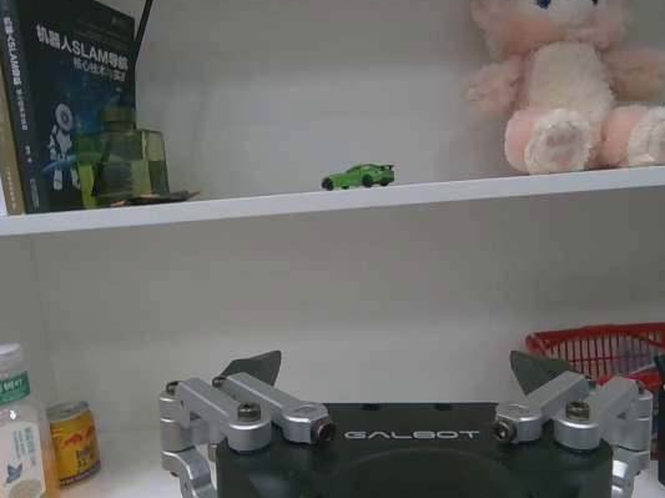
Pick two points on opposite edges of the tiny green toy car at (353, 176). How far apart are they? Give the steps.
True size ~ 7.9 cm
Opposite edges: (323, 178), (394, 174)
Size in the image = sqrt((394 - 323)**2 + (178 - 174)**2) = 71 px
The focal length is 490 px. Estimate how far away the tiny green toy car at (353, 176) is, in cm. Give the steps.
Depth = focal length * true size / size in the image = 490 * 7.9 / 71 = 54.5 cm
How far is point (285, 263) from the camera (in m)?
0.721
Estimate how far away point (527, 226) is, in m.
0.709
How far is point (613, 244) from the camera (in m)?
0.711
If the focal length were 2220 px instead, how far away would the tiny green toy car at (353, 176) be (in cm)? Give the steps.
Depth = focal length * true size / size in the image = 2220 * 7.9 / 71 = 247.0 cm
